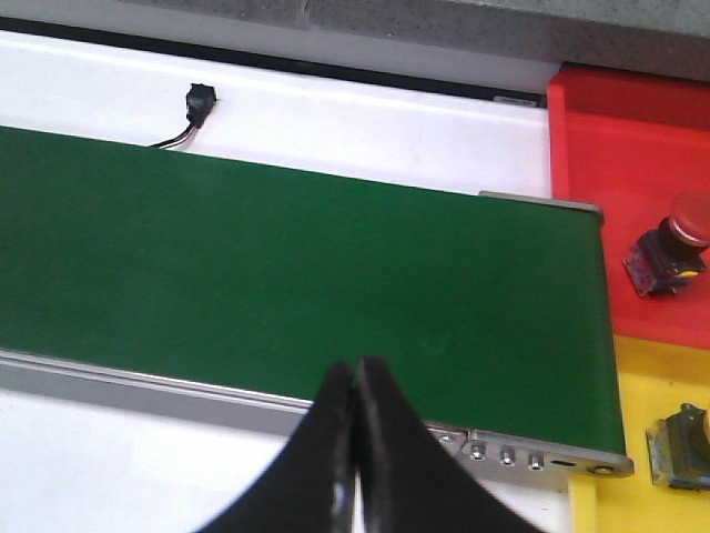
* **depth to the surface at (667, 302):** 386 mm
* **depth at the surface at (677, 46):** 417 mm
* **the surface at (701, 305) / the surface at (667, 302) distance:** 25 mm
